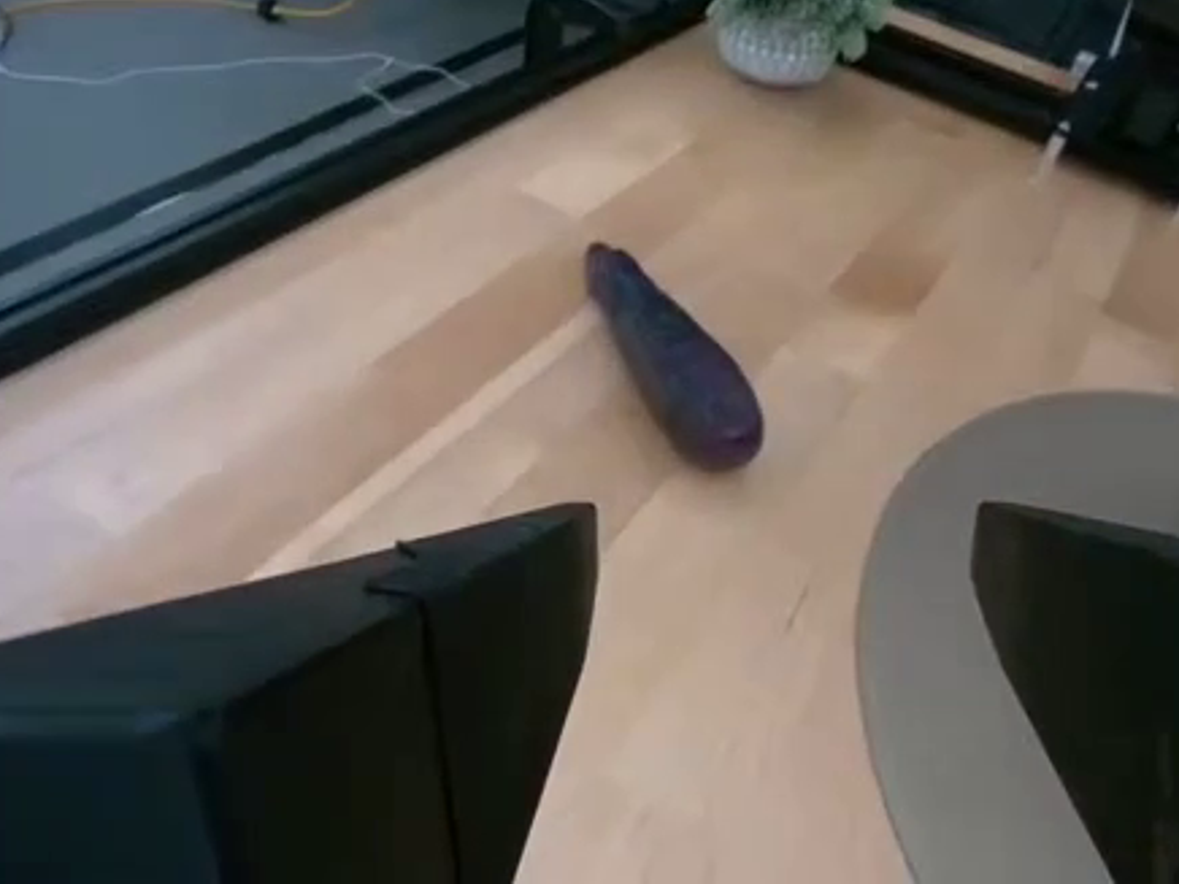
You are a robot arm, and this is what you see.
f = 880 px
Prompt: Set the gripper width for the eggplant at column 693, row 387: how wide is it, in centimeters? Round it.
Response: About 4 centimeters across.

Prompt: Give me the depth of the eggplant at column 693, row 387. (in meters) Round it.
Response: 0.37 meters, roughly.

